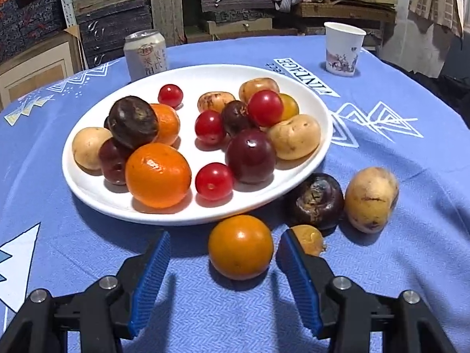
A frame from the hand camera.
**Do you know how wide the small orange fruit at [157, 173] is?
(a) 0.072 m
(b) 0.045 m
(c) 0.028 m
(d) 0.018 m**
(b) 0.045 m

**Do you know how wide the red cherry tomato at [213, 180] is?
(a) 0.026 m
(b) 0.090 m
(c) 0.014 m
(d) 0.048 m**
(a) 0.026 m

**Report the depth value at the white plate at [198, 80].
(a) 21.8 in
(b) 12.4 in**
(b) 12.4 in

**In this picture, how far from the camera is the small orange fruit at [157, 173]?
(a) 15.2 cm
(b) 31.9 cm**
(a) 15.2 cm

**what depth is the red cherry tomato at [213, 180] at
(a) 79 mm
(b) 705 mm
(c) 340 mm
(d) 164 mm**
(d) 164 mm

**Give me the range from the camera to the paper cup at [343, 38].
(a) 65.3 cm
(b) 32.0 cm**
(b) 32.0 cm

